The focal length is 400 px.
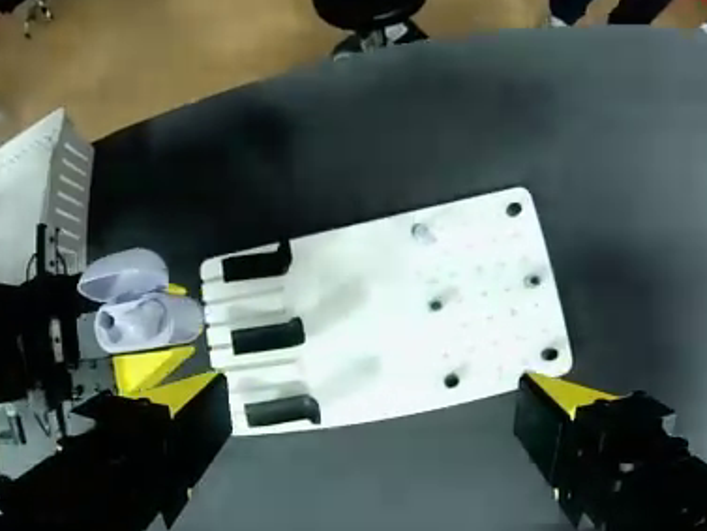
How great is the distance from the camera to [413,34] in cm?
117.5

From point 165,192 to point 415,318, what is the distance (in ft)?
0.936

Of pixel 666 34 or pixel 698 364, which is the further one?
pixel 666 34

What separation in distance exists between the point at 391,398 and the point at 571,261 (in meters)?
0.187

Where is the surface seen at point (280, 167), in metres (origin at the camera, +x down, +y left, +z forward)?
(-0.091, 0.070, 0.363)

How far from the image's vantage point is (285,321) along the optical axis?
31.0 centimetres

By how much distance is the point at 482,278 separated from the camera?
0.304 meters

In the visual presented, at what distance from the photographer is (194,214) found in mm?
373

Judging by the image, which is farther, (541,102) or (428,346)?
(541,102)

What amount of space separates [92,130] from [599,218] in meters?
1.902

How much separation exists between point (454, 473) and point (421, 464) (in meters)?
0.029

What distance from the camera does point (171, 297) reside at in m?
0.160

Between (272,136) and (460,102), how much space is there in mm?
184

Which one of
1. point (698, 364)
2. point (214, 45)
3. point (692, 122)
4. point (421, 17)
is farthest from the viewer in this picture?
point (214, 45)

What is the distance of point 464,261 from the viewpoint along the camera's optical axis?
1.014ft

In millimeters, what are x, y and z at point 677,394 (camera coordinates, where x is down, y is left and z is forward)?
(125, -287, 256)

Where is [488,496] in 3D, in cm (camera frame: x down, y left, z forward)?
(19.5, -10.7, 27.7)

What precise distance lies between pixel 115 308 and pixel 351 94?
0.977 ft

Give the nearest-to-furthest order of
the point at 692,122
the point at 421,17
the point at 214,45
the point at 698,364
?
the point at 698,364, the point at 692,122, the point at 421,17, the point at 214,45

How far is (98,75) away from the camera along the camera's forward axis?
1.508 metres

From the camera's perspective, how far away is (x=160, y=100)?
4.544 ft

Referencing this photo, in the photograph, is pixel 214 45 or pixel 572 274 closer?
pixel 572 274

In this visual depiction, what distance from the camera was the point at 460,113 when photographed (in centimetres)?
34.0
